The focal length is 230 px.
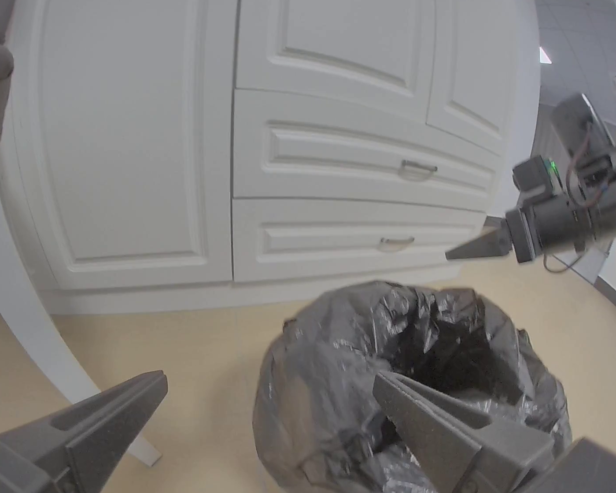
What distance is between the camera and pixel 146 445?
171mm

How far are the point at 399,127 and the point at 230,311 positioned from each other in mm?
535

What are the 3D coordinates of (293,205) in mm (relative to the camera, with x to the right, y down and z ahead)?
(-27, -77, 429)

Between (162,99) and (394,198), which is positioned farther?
(394,198)

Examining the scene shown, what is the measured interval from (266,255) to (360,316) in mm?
303

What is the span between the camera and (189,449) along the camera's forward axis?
0.219 m

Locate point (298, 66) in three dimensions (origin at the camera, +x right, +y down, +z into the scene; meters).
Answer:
(-0.005, -0.292, 0.319)

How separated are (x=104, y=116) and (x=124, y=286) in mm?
324

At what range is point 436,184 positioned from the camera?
21.00 inches

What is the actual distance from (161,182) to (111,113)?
0.464 feet

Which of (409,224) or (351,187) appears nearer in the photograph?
(351,187)

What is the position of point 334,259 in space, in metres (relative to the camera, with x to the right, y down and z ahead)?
(0.062, 0.029, 0.525)

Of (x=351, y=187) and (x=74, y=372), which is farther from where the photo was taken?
(x=351, y=187)

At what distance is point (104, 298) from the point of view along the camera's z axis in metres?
0.366

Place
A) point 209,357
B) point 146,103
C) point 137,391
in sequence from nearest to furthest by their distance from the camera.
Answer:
point 137,391 < point 146,103 < point 209,357

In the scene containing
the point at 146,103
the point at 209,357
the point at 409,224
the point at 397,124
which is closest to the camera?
the point at 146,103

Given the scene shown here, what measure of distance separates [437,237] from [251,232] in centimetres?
52.2

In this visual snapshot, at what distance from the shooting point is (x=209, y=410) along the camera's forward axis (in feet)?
0.921

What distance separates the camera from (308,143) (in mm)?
385

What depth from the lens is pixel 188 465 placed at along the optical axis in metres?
0.198

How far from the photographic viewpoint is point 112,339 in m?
0.337

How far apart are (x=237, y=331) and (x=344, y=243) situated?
30.1cm

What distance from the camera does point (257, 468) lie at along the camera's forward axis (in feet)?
0.727
